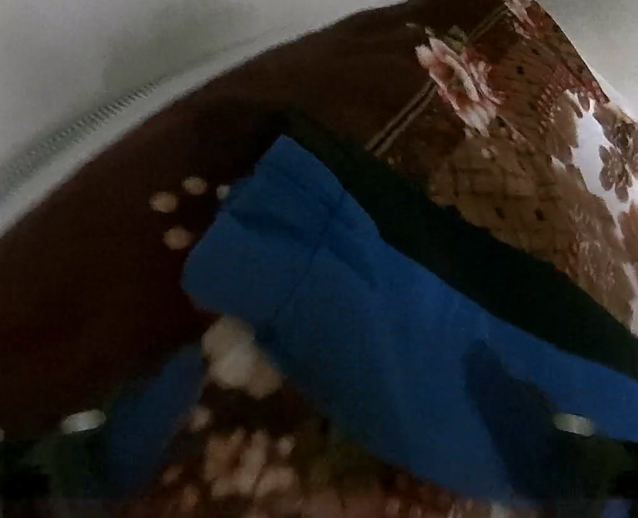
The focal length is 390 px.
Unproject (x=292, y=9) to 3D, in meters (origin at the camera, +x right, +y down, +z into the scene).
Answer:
(-0.024, -0.209, 0.276)

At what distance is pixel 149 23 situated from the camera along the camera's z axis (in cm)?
18.5

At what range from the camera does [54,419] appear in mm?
128

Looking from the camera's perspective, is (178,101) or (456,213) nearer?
(178,101)

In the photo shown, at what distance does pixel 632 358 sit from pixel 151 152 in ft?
1.534

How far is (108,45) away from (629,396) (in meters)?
0.503

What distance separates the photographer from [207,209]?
0.187 m

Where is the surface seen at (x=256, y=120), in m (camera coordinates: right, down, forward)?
(-0.038, -0.082, 0.217)

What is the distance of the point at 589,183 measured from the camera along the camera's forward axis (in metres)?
0.405

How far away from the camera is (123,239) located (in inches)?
6.56

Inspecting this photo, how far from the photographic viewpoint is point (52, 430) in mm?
126

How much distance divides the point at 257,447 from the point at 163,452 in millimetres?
43

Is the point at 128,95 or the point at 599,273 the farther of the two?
the point at 599,273

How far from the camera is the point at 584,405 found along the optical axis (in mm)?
239

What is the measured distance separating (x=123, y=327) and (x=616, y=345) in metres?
0.408

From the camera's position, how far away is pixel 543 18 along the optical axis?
0.455m

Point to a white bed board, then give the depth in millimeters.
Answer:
[41,18], 127 millimeters

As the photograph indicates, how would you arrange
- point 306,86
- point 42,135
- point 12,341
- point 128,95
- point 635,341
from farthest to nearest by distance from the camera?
1. point 635,341
2. point 306,86
3. point 128,95
4. point 42,135
5. point 12,341
